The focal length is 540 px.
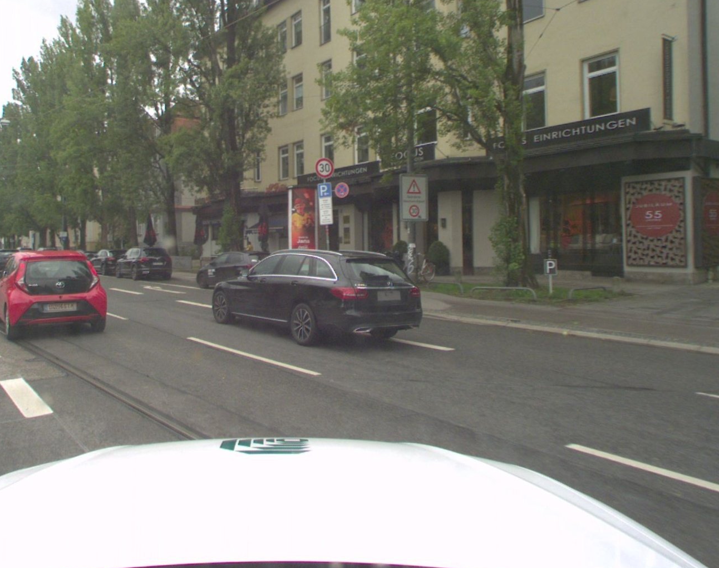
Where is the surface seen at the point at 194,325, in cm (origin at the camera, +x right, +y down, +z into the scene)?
(-323, 80, 1012)

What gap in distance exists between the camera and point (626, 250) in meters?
20.1

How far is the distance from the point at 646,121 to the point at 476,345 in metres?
13.0

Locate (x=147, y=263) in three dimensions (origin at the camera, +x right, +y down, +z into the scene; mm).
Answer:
(-10185, -927, 24379)

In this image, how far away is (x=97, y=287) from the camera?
8.38 m

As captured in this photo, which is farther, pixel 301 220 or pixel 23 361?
pixel 301 220

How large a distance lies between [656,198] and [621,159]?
1.73 metres

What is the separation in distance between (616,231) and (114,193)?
33492 millimetres

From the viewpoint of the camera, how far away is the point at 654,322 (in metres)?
11.6

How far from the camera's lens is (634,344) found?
32.2 ft

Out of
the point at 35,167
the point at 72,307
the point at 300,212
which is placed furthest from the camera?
the point at 35,167

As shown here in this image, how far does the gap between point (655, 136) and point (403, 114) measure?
30.1 feet

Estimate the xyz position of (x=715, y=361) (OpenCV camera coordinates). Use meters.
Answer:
(4.74, 0.99, 8.66)

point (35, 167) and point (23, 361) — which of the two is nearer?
point (23, 361)

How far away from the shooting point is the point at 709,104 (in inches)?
746

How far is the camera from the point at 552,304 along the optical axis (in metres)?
14.3

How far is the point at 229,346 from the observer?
25.9 feet

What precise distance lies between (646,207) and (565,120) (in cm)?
423

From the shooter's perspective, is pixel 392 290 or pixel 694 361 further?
pixel 694 361

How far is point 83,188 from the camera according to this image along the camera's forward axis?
38082mm

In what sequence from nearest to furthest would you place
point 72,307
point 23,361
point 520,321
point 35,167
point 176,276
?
point 23,361, point 72,307, point 520,321, point 176,276, point 35,167

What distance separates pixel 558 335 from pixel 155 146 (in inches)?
1181

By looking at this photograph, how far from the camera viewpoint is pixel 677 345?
9624mm
